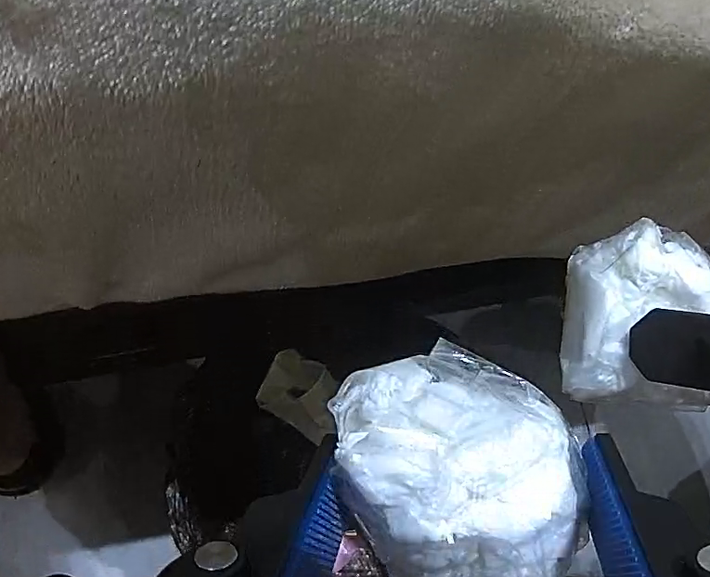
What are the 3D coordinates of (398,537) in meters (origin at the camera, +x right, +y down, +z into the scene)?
(0.006, 0.041, 0.090)

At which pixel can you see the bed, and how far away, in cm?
(329, 11), 9.8 cm

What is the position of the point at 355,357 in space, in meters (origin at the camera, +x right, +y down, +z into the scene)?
(0.000, 0.056, 0.470)

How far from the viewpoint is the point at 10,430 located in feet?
1.103

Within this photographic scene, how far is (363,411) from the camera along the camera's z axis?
99mm

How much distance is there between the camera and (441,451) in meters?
0.094

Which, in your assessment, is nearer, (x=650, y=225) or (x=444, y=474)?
(x=444, y=474)

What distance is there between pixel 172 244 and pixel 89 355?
30.9 centimetres

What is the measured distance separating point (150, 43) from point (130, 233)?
0.068 metres

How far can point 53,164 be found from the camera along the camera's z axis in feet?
0.361

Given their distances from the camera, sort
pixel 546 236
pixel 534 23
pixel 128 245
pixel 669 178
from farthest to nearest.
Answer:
pixel 546 236, pixel 669 178, pixel 128 245, pixel 534 23

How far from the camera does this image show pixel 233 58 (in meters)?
0.101

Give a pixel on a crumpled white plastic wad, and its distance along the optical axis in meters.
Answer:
(458, 503), 0.090 meters

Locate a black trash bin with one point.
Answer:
(208, 475)

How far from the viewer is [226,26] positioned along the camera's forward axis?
95 millimetres

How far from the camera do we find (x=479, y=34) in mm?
110

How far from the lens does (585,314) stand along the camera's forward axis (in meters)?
0.141

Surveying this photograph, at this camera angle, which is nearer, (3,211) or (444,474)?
(444,474)

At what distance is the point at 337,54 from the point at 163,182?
52 millimetres

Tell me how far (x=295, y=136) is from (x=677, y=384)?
10.8cm
